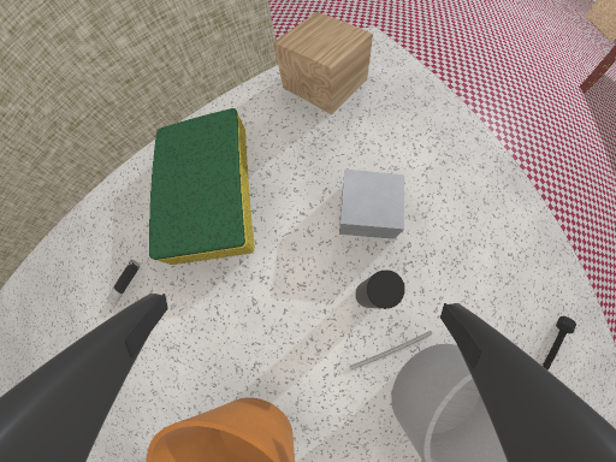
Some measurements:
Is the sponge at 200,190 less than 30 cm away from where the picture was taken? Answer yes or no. yes
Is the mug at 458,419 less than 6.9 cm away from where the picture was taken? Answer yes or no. no
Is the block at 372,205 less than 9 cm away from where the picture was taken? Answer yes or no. no
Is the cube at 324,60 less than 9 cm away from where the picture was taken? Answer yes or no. no
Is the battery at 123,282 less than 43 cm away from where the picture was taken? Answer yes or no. yes
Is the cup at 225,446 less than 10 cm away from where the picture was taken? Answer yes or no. no
